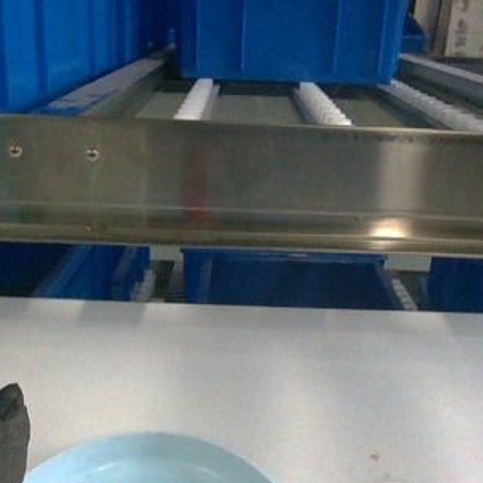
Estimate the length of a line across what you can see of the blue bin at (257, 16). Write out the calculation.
Actual size ~ 32.4 cm
Endpoints: (179, 15), (403, 20)
Size in the image = sqrt((403 - 179)**2 + (20 - 15)**2) = 224 px
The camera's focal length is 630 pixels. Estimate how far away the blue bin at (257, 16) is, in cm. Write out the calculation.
Depth = focal length * actual size / size in the image = 630 * 32.4 / 224 = 91.1 cm
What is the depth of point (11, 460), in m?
0.09
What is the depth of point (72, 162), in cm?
46.8
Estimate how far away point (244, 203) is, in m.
0.48
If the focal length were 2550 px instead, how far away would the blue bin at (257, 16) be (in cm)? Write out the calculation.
Depth = focal length * actual size / size in the image = 2550 * 32.4 / 224 = 368.8 cm
